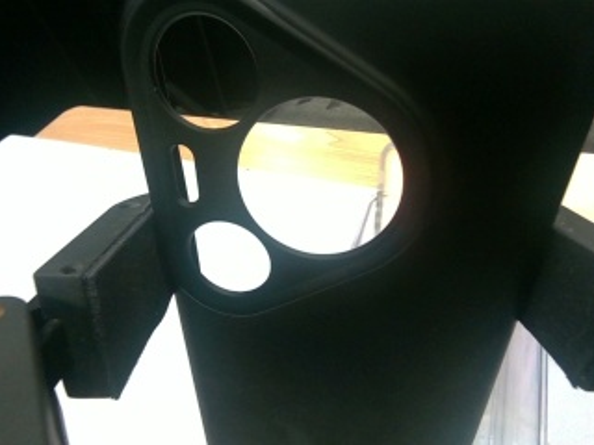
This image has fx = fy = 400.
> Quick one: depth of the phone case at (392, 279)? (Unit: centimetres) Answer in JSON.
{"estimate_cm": 8.3}
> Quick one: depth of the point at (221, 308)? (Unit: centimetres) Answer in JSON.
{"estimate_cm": 9.1}
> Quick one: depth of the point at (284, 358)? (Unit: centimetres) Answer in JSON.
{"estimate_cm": 9.3}
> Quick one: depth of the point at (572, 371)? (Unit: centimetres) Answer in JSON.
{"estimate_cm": 7.5}
